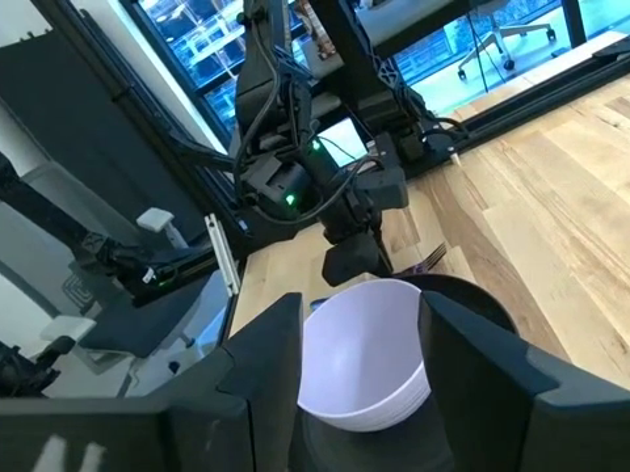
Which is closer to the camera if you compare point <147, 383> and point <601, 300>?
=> Depth-wise, of point <147, 383> and point <601, 300>, the nearer is point <601, 300>.
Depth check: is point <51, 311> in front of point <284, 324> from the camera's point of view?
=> Nope.
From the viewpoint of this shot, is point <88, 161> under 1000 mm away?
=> Nope.
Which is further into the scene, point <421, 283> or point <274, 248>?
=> Between point <421, 283> and point <274, 248>, the more distant from the lens is point <274, 248>.
